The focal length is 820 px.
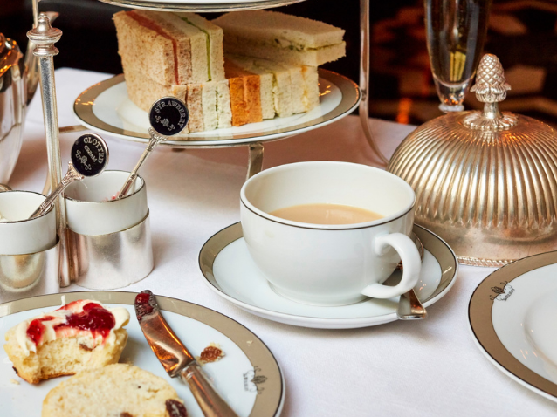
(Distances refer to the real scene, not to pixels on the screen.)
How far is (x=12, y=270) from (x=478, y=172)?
413mm

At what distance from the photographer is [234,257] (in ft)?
2.41

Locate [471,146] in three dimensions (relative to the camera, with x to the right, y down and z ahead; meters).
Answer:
(0.18, -0.06, 0.76)

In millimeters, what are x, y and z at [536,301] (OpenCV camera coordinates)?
(206, 74, 669)

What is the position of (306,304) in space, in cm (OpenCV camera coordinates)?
(2, 8, 67)

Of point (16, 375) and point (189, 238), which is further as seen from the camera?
point (189, 238)

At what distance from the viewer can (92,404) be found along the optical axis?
1.69 feet

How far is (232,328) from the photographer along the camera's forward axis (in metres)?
0.62

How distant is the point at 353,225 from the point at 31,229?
0.26 meters

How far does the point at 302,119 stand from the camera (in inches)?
34.3

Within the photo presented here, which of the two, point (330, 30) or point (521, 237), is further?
point (330, 30)

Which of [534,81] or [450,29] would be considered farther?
[534,81]

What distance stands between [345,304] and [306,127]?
23 centimetres

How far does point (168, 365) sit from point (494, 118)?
40cm

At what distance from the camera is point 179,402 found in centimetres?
52

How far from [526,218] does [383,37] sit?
9.87ft

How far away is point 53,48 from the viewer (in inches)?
26.9

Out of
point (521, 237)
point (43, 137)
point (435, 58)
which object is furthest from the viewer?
point (43, 137)

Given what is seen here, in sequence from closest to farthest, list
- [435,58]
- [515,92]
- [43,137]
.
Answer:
[435,58], [43,137], [515,92]

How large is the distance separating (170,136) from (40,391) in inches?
11.2

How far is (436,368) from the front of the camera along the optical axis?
626 mm

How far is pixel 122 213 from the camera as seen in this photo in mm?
702

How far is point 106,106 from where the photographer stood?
0.91m
